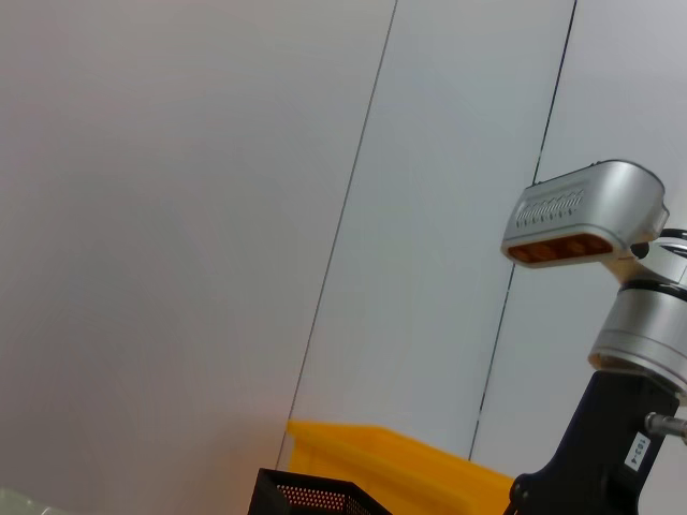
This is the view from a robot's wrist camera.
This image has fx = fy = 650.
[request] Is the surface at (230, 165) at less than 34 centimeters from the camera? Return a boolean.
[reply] false
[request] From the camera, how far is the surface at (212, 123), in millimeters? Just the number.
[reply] 545
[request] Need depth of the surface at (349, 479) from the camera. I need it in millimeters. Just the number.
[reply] 525
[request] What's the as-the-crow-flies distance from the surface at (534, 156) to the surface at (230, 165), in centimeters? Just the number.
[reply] 57.4
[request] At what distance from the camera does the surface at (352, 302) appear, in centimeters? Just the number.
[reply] 71.3
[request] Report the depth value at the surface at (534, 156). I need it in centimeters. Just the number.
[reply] 98.2
